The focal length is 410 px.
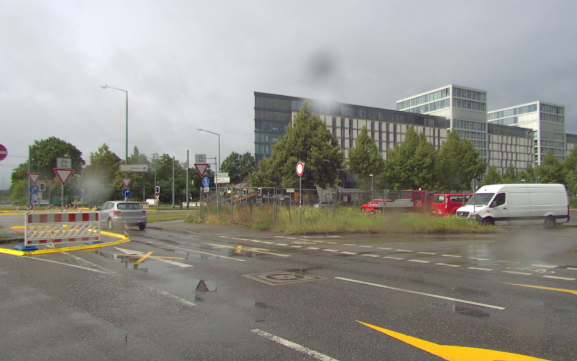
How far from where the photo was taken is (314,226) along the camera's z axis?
18.0m

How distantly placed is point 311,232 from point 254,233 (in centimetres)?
259

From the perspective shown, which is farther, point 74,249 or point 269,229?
point 269,229

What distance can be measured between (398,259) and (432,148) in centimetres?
5767

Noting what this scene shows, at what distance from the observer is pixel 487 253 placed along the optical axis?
22.0 meters

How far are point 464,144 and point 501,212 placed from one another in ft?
162

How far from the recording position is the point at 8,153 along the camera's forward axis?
1447 cm

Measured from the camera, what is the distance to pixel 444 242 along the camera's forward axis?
19275 mm

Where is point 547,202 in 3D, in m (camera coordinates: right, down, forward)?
(14.92, 1.21, 23.48)

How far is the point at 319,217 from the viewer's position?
65.6 ft

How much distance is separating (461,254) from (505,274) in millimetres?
13677

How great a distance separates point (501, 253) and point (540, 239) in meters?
2.80

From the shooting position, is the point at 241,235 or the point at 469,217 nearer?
the point at 241,235

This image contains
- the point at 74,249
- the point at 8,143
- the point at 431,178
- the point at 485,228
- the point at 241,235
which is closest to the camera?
the point at 74,249

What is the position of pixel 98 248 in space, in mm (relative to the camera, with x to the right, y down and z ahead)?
(-5893, 2052, 12672)

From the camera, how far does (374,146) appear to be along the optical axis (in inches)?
2406

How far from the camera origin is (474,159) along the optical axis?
68.7 m

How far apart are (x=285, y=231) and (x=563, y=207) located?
17.2 meters

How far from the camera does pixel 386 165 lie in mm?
66070

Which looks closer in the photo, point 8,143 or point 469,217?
point 8,143

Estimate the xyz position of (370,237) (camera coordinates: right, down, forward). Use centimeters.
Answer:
(367, 250, 1828)

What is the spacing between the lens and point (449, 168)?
68886 millimetres

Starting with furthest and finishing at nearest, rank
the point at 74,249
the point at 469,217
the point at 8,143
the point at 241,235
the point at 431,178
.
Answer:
the point at 431,178, the point at 469,217, the point at 241,235, the point at 8,143, the point at 74,249
